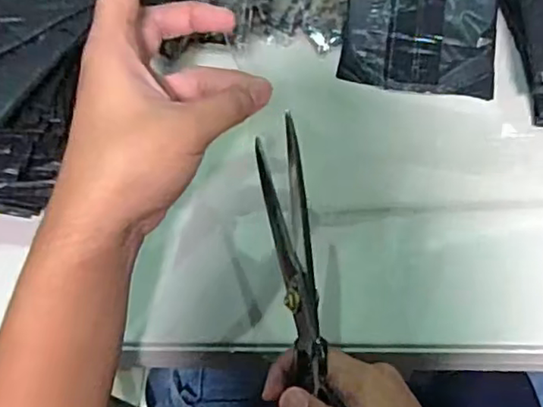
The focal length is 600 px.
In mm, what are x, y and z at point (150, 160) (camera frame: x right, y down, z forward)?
(-58, -20, 311)

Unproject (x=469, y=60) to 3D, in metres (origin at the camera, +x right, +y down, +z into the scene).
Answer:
(0.168, -0.121, 0.503)

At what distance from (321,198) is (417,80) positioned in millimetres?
136

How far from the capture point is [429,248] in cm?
43.6

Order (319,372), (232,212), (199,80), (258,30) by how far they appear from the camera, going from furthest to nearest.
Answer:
(258,30), (232,212), (199,80), (319,372)

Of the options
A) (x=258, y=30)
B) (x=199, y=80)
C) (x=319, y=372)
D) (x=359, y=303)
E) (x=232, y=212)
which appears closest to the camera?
(x=319, y=372)

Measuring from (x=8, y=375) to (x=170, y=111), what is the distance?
6.21 inches

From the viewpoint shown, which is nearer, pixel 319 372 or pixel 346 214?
pixel 319 372

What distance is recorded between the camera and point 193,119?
321 millimetres

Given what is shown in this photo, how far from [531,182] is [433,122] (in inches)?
3.72

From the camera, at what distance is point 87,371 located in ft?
1.10

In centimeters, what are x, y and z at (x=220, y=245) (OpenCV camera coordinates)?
(-3.7, 3.2, 46.0)

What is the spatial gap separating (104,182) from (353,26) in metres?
0.30

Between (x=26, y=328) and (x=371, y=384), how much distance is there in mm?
192

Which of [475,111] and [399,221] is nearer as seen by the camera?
[399,221]

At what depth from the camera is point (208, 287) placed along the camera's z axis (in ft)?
1.47

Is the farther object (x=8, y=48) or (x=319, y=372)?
(x=8, y=48)

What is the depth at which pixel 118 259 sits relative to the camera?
12.87 inches

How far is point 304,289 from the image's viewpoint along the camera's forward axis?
35.1 centimetres

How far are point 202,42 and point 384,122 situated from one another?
17.8cm

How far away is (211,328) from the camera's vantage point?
431 millimetres

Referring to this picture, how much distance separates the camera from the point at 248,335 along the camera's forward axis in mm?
423

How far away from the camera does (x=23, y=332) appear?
31.8 cm
